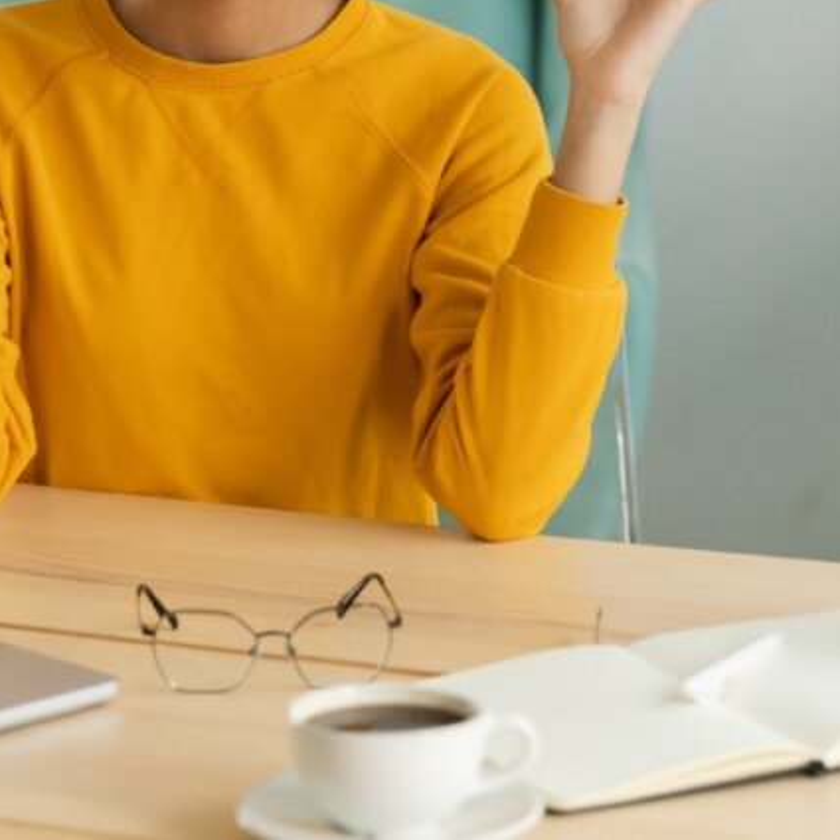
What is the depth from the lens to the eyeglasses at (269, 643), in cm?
233.3
